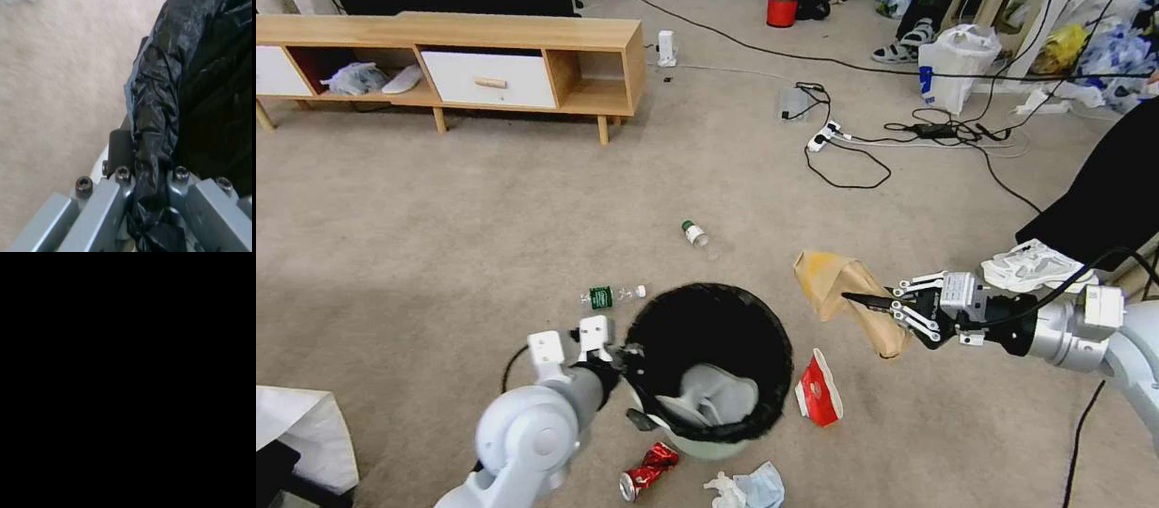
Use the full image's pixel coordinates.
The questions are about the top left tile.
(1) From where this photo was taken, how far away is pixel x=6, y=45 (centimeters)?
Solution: 39.3 centimeters
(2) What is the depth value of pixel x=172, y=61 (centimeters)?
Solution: 11.3 centimeters
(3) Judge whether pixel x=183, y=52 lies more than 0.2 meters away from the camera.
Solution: No
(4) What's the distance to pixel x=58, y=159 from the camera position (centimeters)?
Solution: 37.7 centimeters
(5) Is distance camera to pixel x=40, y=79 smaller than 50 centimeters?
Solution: Yes
